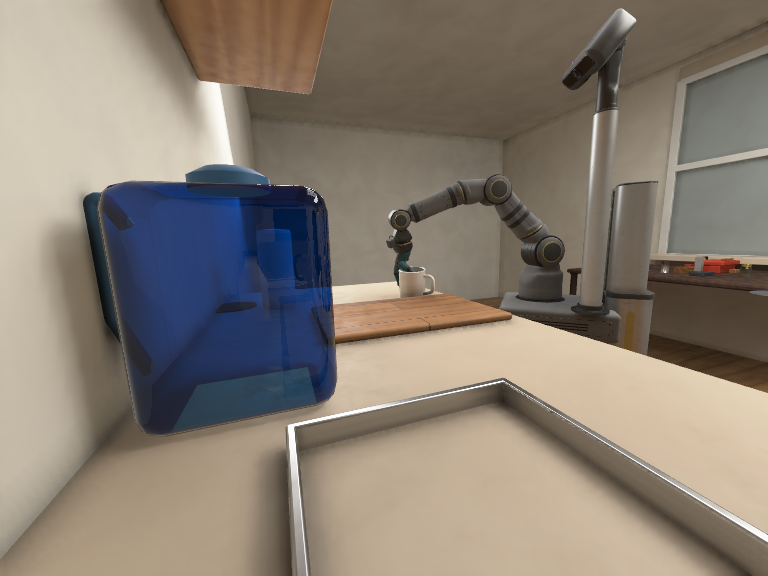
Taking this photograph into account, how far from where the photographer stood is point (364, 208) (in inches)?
176.09

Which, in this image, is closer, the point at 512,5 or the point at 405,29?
the point at 512,5

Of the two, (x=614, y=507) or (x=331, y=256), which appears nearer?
(x=614, y=507)

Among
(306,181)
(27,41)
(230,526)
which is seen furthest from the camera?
(306,181)

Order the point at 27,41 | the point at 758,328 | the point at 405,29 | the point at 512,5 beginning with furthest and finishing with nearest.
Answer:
the point at 758,328 → the point at 405,29 → the point at 512,5 → the point at 27,41

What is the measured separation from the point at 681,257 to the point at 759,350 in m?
0.940

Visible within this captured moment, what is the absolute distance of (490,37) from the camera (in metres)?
2.444

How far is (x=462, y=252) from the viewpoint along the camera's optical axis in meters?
5.143

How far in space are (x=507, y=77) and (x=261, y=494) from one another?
3.902 m

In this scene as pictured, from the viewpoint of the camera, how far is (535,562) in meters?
0.184

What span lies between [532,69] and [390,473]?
150.07 inches

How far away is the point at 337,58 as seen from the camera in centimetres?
266.2

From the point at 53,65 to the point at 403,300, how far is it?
0.749 m

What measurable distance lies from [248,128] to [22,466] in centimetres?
374.7

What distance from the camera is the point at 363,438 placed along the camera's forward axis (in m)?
0.304

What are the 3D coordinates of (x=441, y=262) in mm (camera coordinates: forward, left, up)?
(5035, -963, 427)

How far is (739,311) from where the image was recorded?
262.7 centimetres

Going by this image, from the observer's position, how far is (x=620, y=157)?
3.417 meters

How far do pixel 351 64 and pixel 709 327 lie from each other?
13.576 feet

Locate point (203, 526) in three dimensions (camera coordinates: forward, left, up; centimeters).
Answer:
(21.4, 12.9, -17.0)

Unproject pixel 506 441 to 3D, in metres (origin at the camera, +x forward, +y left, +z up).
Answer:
(0.293, -0.119, -0.150)

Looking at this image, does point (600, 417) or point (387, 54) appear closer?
point (600, 417)

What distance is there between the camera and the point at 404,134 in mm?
4516
